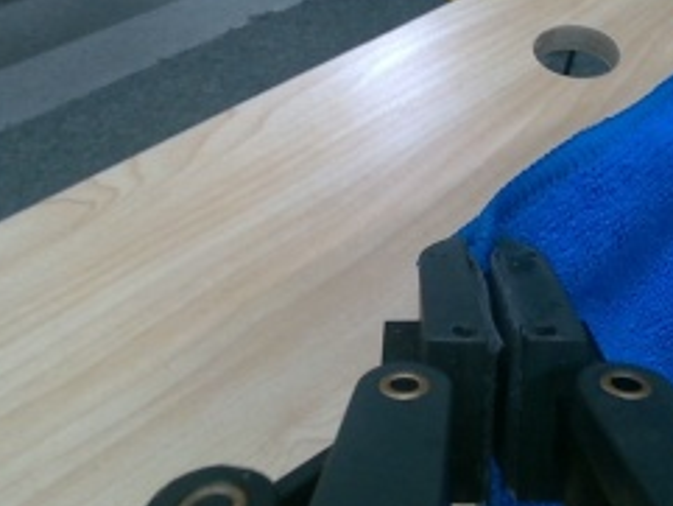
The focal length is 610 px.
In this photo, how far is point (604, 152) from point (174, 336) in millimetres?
190

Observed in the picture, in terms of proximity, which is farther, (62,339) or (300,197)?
(300,197)

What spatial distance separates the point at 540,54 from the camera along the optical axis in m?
0.348

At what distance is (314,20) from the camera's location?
53.70 inches

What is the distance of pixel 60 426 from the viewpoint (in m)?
0.239

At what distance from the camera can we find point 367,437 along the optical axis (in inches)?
2.44

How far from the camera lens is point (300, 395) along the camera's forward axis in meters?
0.233

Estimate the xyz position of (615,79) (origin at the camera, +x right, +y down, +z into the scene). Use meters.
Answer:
(0.153, -0.096, 0.316)

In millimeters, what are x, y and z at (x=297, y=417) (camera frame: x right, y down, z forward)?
(-14, 61, 228)

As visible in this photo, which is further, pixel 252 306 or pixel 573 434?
pixel 252 306

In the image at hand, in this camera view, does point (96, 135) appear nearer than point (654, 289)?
No

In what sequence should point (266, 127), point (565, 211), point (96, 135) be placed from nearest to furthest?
point (565, 211) < point (266, 127) < point (96, 135)

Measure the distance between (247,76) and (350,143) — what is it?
1.020 meters

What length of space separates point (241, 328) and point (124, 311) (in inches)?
2.02

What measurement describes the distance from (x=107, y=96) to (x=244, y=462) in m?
1.201

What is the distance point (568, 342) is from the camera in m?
0.073

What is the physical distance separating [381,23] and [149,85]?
50.5cm

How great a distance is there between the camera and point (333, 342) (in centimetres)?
24.4

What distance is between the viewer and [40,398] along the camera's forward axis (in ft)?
0.809

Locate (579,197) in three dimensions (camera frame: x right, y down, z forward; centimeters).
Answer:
(4.6, -1.1, 11.1)

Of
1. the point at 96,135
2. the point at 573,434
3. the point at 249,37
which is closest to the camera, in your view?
the point at 573,434

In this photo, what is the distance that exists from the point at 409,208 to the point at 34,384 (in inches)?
6.65

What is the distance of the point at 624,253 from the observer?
0.116m
